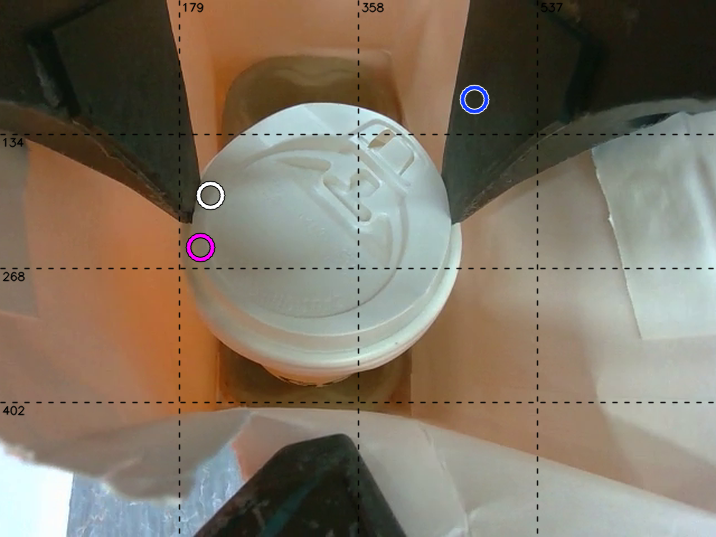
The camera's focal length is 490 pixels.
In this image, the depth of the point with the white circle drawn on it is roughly 13.7 cm.
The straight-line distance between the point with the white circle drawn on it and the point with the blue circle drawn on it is 7.5 cm.
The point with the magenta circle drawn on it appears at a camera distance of 13.1 cm.
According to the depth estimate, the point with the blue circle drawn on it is 11.4 cm from the camera.
